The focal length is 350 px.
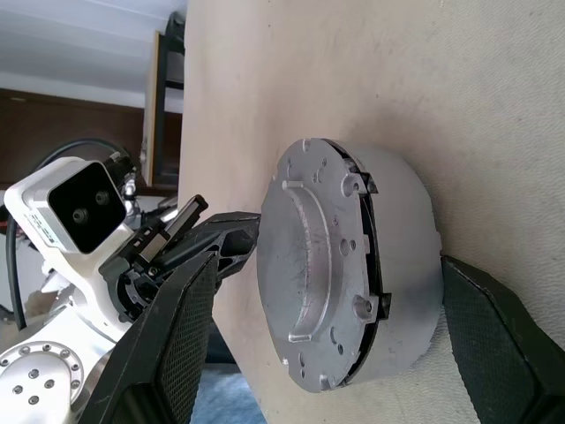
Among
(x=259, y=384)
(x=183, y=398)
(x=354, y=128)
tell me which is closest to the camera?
(x=183, y=398)

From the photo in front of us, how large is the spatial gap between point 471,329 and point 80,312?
19.6cm

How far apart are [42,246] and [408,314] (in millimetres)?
178

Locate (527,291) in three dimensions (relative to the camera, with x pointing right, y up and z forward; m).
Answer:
(0.062, -0.020, 0.086)

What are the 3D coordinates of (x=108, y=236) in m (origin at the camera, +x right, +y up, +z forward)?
(-0.095, -0.014, 0.194)

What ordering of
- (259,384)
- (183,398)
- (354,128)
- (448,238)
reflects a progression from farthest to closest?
(259,384) → (354,128) → (448,238) → (183,398)

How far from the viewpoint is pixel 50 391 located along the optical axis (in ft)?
0.619

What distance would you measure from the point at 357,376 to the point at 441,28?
0.352ft

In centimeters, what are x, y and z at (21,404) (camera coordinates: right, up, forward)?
(-13.5, -10.1, 18.2)

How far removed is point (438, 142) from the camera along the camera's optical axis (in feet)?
0.358

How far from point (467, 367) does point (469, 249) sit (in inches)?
1.27

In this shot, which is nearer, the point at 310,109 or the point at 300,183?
the point at 300,183

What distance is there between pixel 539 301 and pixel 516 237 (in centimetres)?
1.6

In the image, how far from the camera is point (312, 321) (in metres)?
0.106

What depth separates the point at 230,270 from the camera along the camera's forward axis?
186 mm

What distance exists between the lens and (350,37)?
0.510 feet

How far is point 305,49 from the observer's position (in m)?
0.195

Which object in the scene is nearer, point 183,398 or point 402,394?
point 183,398

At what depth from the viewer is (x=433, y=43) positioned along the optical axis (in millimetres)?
112

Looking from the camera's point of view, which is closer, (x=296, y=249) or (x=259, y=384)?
(x=296, y=249)

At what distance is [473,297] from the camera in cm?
7.8

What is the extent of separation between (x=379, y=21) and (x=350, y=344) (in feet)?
0.401

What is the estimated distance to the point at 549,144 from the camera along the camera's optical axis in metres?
0.081
